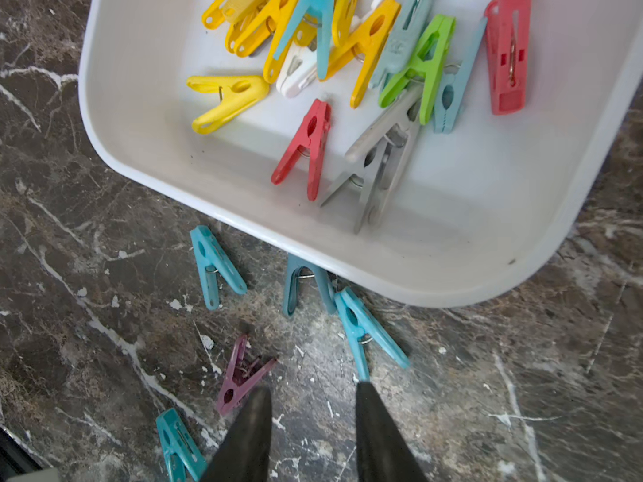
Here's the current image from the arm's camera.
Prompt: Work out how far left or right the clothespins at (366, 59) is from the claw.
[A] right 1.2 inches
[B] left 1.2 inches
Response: [A]

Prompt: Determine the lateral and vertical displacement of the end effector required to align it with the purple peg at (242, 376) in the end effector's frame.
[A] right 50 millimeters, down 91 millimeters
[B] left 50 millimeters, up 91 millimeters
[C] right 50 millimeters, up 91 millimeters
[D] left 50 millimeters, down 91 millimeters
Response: [D]

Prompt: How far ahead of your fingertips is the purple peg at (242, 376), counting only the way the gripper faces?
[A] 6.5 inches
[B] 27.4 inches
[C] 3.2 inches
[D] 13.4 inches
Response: [C]

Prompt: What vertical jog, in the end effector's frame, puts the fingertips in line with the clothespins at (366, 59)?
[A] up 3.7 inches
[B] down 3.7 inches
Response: [A]

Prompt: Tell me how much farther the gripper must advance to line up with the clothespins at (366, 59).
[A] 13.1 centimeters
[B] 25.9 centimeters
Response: [A]

